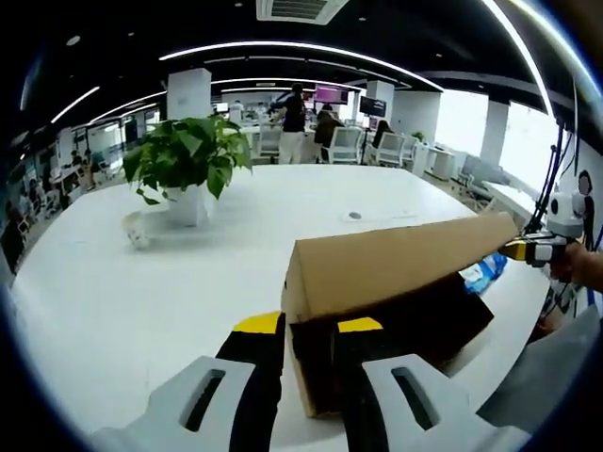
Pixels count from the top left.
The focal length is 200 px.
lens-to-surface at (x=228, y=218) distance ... 54 cm
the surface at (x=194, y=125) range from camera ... 33 cm
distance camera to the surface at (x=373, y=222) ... 57 cm
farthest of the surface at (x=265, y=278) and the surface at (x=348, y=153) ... the surface at (x=348, y=153)
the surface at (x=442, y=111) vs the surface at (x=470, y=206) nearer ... the surface at (x=470, y=206)
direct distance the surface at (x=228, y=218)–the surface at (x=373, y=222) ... 42 cm
